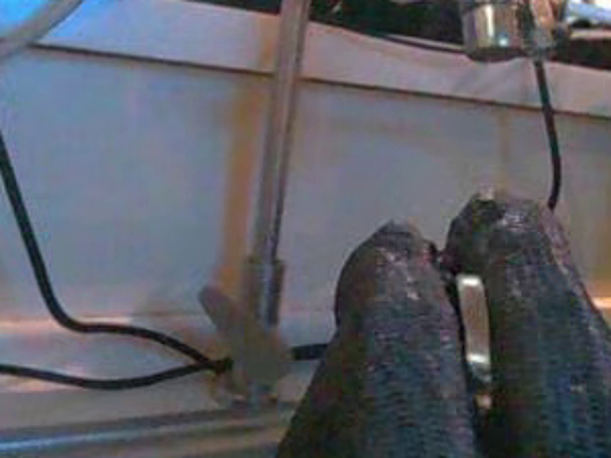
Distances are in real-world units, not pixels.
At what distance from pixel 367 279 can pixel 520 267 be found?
0.048ft

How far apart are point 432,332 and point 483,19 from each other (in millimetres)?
279

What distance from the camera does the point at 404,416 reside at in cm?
6.2

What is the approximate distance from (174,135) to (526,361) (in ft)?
1.486

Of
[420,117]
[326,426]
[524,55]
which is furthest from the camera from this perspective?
[420,117]

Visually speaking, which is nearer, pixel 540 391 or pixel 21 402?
pixel 540 391

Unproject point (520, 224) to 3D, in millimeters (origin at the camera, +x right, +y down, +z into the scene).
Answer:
(23, 0, 86)

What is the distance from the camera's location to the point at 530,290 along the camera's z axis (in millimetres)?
74

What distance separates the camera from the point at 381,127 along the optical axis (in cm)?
57.0

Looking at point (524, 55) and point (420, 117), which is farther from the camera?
point (420, 117)

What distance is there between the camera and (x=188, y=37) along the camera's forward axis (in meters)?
0.484

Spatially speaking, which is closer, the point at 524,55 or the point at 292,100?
the point at 524,55

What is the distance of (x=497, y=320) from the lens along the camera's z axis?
0.073 meters

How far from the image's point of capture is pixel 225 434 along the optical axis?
0.481 metres

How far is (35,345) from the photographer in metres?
0.496

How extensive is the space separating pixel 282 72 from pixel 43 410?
234mm

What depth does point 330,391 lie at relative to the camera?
6.7 centimetres

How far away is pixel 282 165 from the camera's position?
1.622 feet

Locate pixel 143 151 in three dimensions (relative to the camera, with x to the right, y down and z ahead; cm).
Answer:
(-9.5, -4.5, 49.7)

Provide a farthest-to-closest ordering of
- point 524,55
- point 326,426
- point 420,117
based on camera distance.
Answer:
1. point 420,117
2. point 524,55
3. point 326,426

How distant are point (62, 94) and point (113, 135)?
0.119 ft

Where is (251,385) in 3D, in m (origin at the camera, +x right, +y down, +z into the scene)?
(-0.031, 0.093, 0.495)
